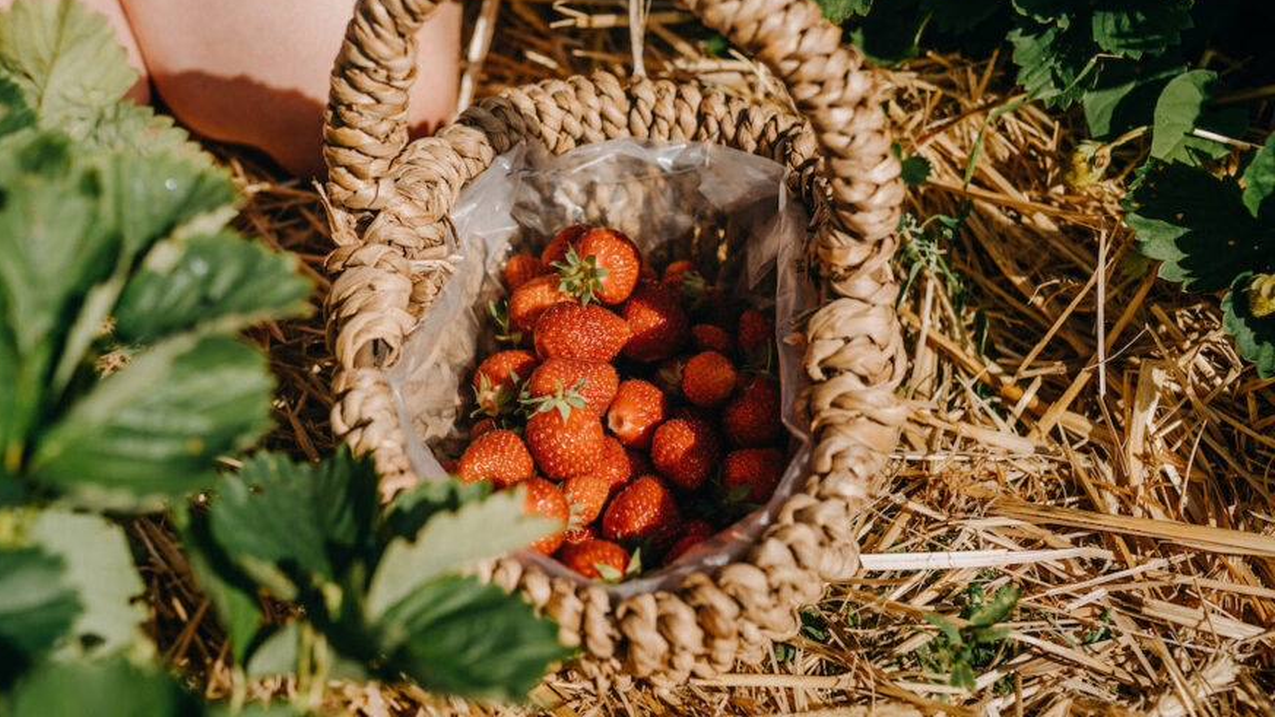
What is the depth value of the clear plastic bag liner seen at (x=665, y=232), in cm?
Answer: Maybe 59.4 cm.
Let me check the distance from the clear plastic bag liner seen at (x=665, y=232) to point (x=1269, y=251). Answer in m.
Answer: I get 0.268 m.
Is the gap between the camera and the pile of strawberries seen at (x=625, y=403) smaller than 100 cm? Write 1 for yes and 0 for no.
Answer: 1
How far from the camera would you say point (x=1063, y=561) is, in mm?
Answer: Around 515 mm.
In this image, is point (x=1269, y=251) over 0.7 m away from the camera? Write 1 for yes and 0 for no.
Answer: 0
